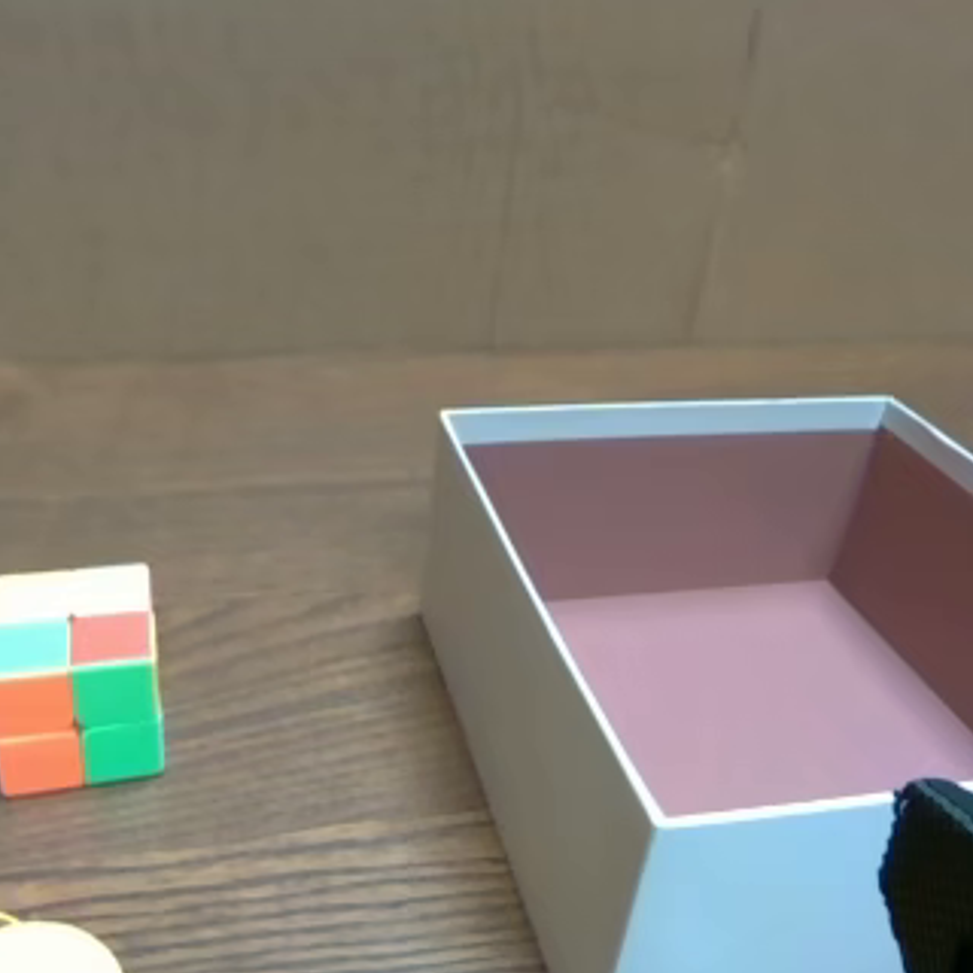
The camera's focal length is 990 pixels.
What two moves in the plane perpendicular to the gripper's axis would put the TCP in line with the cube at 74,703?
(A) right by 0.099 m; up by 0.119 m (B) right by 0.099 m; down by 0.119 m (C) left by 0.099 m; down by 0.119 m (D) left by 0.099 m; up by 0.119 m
C
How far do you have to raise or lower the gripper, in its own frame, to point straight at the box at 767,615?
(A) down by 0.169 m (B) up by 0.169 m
A
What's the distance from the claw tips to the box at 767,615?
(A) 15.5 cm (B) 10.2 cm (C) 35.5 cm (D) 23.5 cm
C
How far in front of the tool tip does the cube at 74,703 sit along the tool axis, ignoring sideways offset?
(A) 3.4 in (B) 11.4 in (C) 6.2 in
C
